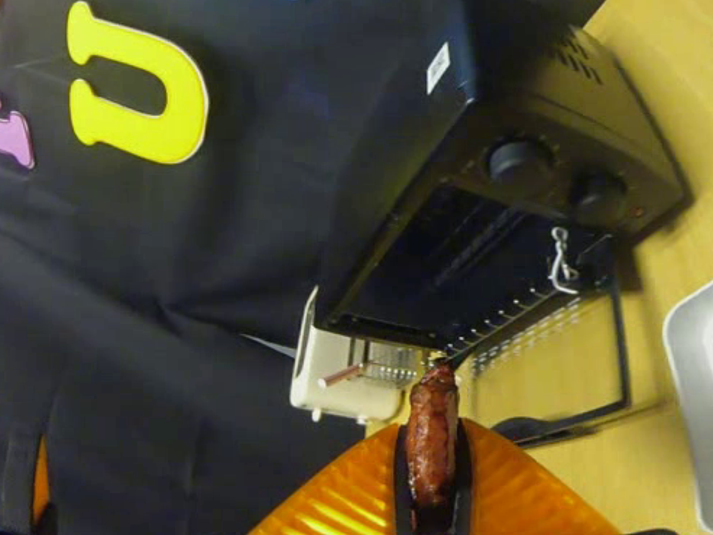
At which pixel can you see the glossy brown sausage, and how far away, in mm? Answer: (430, 437), 107 mm
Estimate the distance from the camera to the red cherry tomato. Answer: no red cherry tomato in this image
